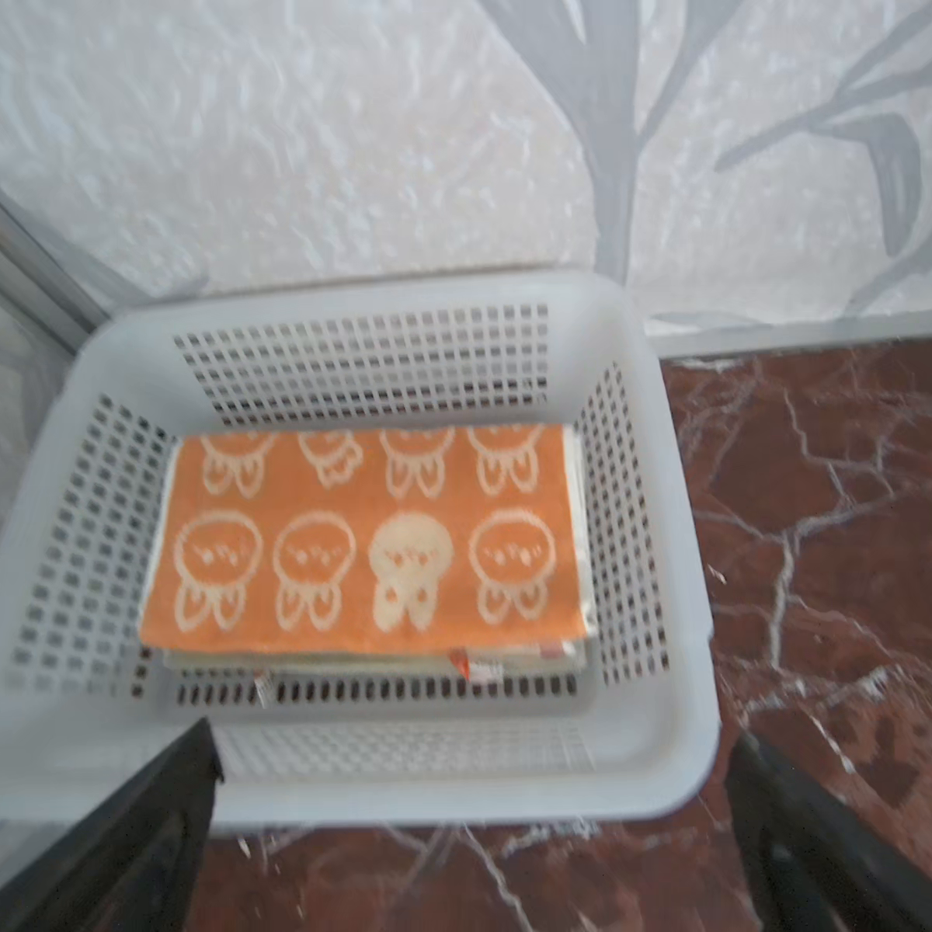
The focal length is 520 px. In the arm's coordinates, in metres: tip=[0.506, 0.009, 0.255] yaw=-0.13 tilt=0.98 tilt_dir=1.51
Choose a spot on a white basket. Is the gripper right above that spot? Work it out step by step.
White basket: pixel (325, 775)
Going straight down, the gripper lands at: (501, 771)
Offset right in the image ≈ -0.078 m
Offset up in the image ≈ 0.000 m
Image right, in the arm's axes = (cos(yaw), sin(yaw)) = (cos(-0.13), sin(-0.13)) = (0.992, -0.130)
Image up, in the arm's axes = (-sin(yaw), cos(yaw)) = (0.130, 0.992)
Move = offset right × image right + offset up × image up = -0.078 × (0.992, -0.130) + 0.000 × (0.130, 0.992) = (-0.077, 0.010) m
Target = tip + move = (0.506, 0.009) + (-0.077, 0.010) = (0.429, 0.019) m
Distance to move = √((-0.077)² + 0.010²) = 0.078 m
Lined up (within 0.02 m)? 0.078 ≥ 0.02, so no
